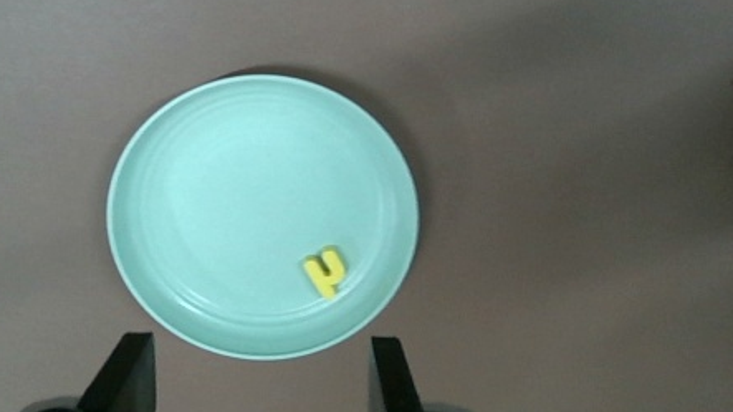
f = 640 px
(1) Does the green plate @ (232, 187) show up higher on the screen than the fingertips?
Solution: yes
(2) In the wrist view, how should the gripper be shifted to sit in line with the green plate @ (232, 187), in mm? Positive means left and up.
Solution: (36, 10)
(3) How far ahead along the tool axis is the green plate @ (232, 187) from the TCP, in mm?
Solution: 266
